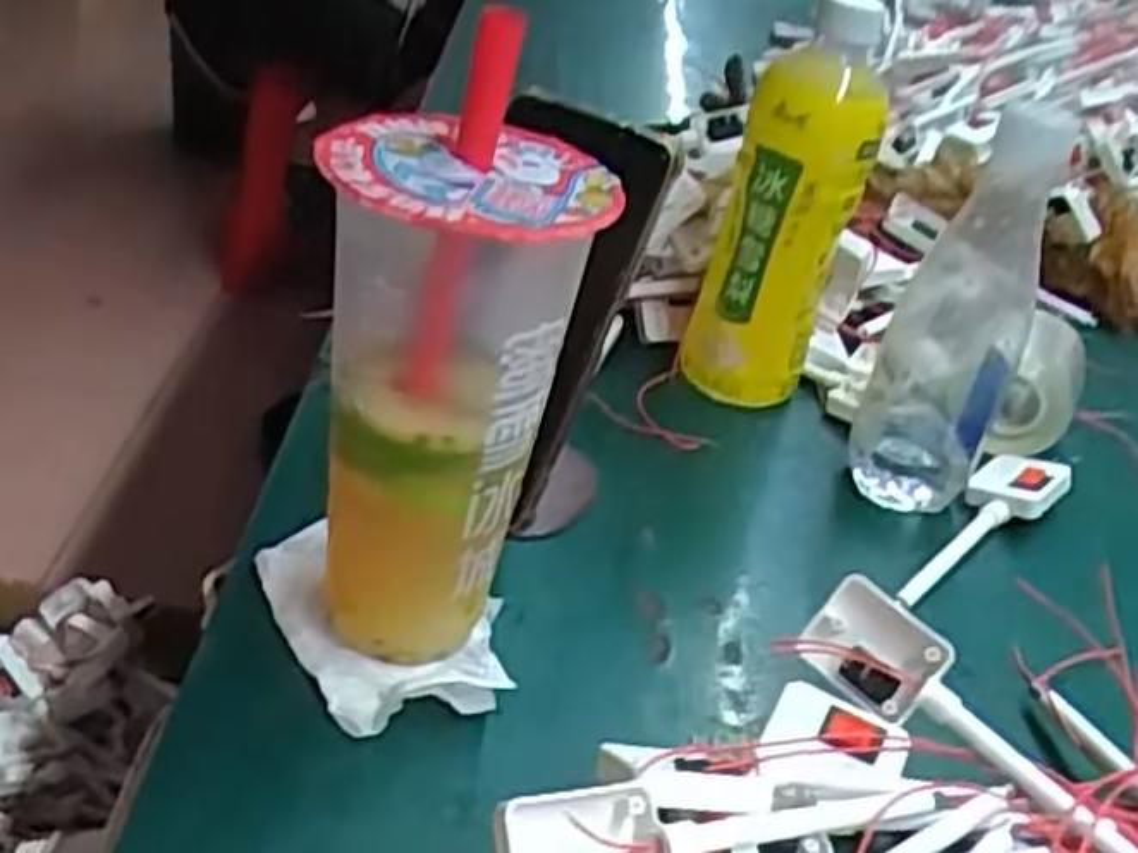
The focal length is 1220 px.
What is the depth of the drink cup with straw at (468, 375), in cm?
41.2
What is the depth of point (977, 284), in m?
0.541
